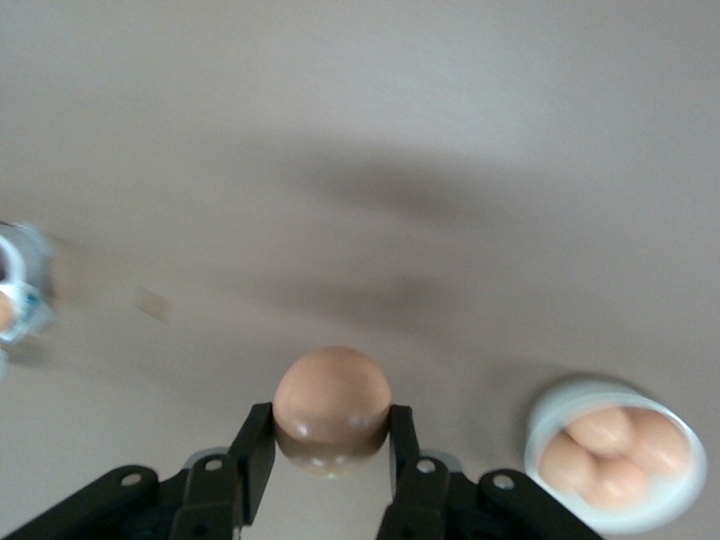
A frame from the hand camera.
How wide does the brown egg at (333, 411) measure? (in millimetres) 39
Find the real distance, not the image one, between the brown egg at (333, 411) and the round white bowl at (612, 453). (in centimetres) 29.6
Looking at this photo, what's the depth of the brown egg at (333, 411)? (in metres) 0.141
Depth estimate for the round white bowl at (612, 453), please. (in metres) 0.334
